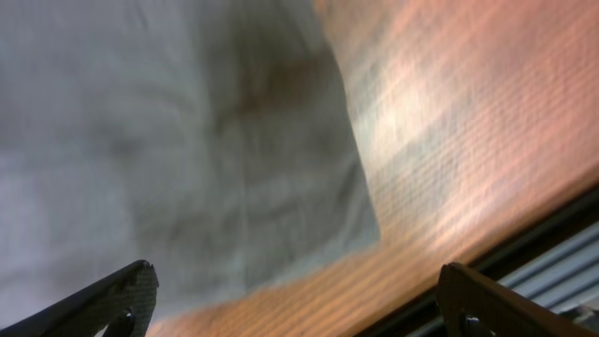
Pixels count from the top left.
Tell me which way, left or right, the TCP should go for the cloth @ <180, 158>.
left

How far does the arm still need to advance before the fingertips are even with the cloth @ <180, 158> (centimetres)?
around 5.1 centimetres

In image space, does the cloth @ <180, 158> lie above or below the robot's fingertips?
above

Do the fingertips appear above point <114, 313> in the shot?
yes

